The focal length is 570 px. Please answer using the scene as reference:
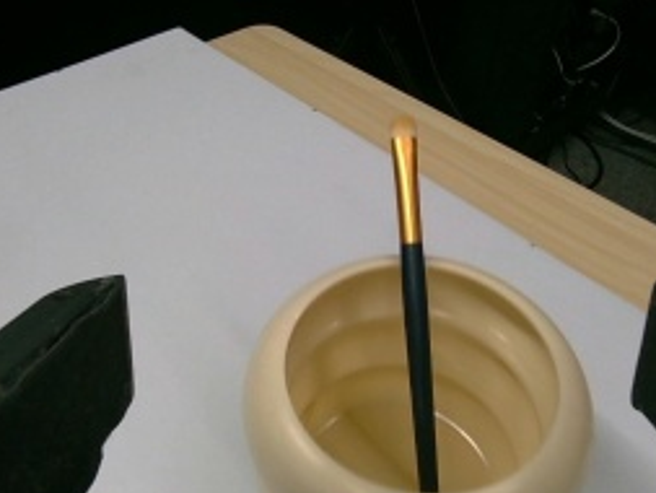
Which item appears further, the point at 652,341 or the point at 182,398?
the point at 182,398

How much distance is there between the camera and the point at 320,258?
1.067 feet

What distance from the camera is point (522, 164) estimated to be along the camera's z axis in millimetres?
419

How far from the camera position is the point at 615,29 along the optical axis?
1.361 m

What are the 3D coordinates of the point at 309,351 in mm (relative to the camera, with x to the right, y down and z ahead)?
(-7, 38, 202)

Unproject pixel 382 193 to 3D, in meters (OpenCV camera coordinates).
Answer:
(0.035, -0.034, 0.363)

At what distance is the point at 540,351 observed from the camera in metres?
0.175

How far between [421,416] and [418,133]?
12.72 inches

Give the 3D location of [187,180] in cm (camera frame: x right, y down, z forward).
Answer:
(-9.4, -4.4, 38.0)

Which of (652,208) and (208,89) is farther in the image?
(652,208)

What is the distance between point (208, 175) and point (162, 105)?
0.337ft

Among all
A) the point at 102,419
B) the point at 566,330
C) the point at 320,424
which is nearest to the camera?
the point at 102,419

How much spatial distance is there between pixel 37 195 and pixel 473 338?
30.5 cm

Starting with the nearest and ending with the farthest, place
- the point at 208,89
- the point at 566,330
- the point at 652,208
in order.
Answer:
the point at 566,330 → the point at 208,89 → the point at 652,208

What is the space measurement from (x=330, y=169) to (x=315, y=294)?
212 mm

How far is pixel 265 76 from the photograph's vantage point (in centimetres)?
51.6

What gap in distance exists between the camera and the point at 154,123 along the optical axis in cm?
43.0

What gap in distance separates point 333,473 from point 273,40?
0.504 metres

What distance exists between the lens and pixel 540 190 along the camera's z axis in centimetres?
39.8

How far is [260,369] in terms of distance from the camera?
166 mm

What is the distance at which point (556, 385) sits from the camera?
160mm

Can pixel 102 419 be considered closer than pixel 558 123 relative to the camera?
Yes

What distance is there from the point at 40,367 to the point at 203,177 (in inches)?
12.85
